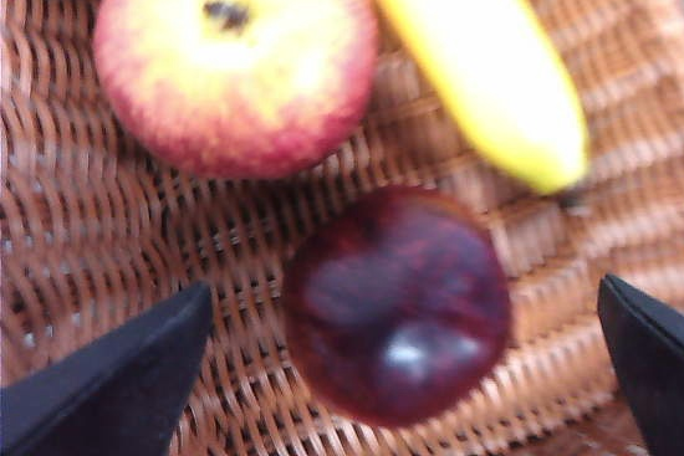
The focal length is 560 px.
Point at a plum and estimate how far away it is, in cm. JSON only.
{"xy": [399, 302], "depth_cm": 12.7}
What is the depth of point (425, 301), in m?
0.127
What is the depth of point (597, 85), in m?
0.175
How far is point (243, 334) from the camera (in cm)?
17.8
